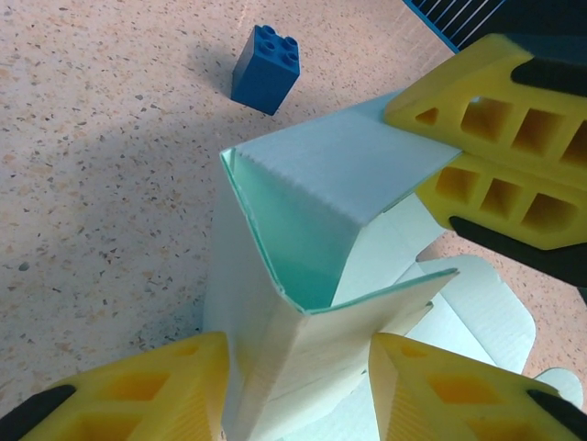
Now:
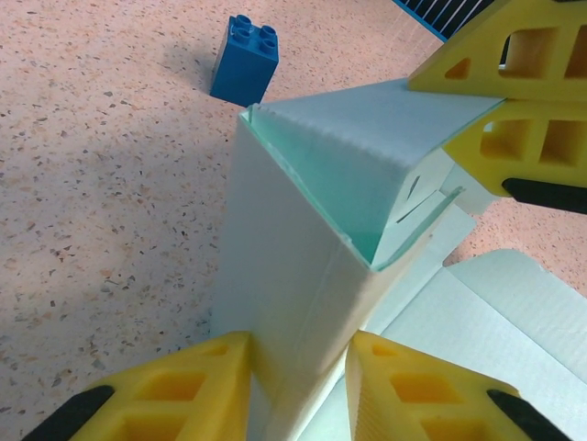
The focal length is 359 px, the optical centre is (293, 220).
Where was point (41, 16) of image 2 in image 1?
[72, 12]
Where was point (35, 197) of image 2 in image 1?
[82, 201]
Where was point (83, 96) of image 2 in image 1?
[117, 100]
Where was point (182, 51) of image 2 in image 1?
[204, 52]
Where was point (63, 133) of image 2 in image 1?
[102, 138]
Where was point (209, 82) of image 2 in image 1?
[230, 85]
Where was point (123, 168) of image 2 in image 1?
[156, 173]
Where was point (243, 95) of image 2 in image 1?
[263, 100]
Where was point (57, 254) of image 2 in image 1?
[105, 256]
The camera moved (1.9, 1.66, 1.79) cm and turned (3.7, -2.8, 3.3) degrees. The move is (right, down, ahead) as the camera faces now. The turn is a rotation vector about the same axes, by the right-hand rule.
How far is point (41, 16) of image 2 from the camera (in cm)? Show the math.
Same point in image 1: (72, 12)
Lens distortion: small
Corrected for the turn = (72, 12) rotated by (-3.7, 2.8, -3.3) degrees = (92, 59)
Parallax in x = 92 - 41 = 51 px
Pixels from centre = 92 - 293 = -201 px
Depth = (focal length · move right - pixels from centre · move ahead) / parallax = (359 · 1.9 - (-201) · 1.79) / 51 = (682.1 - (-359.79)) / 51 = 1041.89 / 51 = 20.4 cm
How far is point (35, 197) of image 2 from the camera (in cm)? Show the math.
Same point in image 1: (82, 201)
Lens distortion: small
Corrected for the turn = (82, 201) rotated by (-3.7, 2.8, -3.3) degrees = (105, 236)
Parallax in x = 105 - 35 = 70 px
Pixels from centre = 105 - 293 = -188 px
Depth = (focal length · move right - pixels from centre · move ahead) / parallax = (359 · 1.9 - (-188) · 1.79) / 70 = (682.1 - (-336.52)) / 70 = 1018.62 / 70 = 14.6 cm
